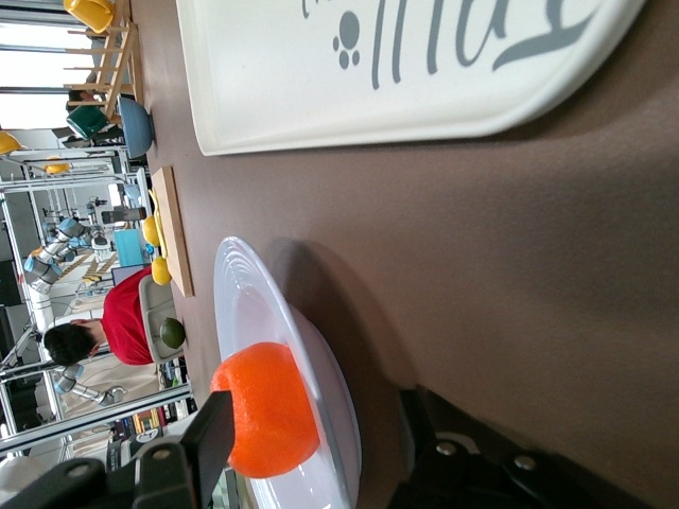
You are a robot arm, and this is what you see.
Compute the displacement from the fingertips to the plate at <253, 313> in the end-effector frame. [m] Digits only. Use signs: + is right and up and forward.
(-0.048, +0.008, +0.115)
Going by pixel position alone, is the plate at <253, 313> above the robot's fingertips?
yes
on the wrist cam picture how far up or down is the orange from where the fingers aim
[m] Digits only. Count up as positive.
-0.031
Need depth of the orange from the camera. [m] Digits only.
0.199
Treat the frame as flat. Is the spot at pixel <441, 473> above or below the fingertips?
below
